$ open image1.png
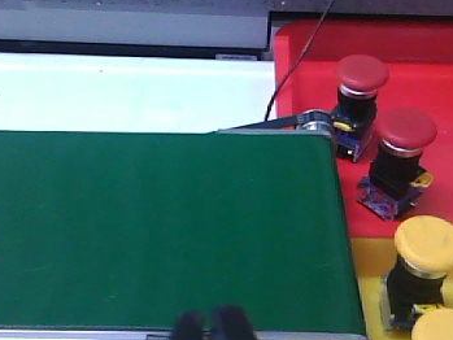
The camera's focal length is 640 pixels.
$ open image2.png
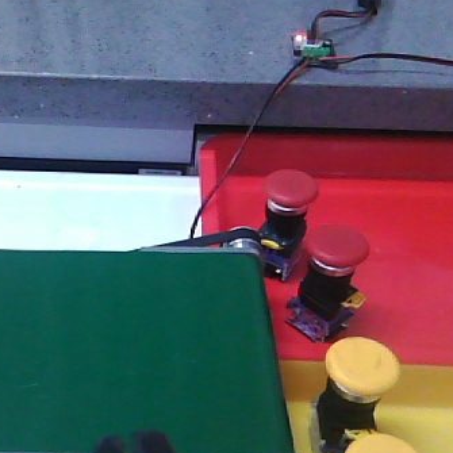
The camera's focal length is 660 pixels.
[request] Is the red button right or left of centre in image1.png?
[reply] right
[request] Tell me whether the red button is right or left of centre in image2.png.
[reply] right
